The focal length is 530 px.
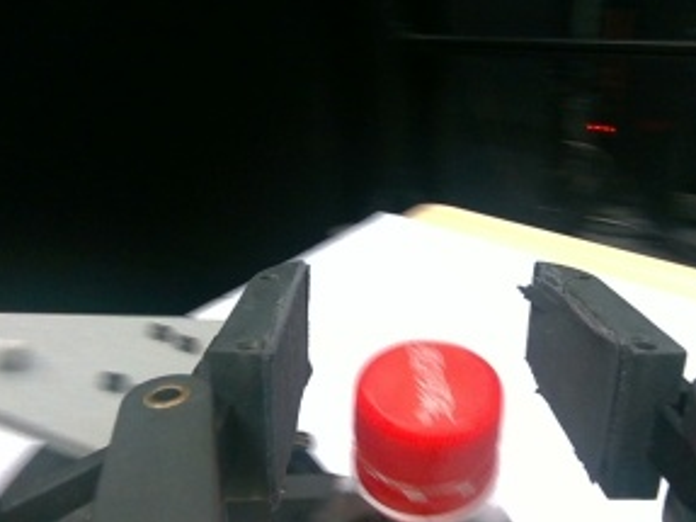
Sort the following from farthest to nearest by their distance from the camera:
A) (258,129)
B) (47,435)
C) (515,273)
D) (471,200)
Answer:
1. (471,200)
2. (258,129)
3. (515,273)
4. (47,435)

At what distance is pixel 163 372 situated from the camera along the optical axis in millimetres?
122

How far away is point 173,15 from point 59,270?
52.7 centimetres

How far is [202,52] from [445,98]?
2.234 feet

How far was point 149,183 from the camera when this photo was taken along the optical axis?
3.520 ft

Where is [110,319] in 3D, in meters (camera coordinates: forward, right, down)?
(0.127, -0.056, 0.014)

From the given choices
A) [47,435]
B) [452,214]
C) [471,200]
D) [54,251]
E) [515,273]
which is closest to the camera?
[47,435]

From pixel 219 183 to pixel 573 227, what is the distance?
1156mm

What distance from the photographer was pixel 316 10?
135.2 cm

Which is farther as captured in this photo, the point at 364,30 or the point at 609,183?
the point at 609,183

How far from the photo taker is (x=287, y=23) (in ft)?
4.20

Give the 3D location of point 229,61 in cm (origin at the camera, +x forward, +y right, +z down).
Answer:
(116.9, -25.8, -43.4)

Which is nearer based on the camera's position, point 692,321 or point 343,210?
point 692,321

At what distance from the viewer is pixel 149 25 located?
1.00 m

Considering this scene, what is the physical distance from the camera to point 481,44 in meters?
1.19

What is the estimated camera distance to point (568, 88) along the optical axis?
5.651 feet

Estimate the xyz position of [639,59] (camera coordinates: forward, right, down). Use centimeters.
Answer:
(96.9, 54.8, -37.9)

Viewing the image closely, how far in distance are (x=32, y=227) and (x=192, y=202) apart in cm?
32.8

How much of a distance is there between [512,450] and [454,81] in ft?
4.22

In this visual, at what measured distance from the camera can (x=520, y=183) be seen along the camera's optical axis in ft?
5.03

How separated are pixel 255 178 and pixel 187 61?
310 millimetres

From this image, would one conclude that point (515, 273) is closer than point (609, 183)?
Yes

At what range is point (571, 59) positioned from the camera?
106.1cm
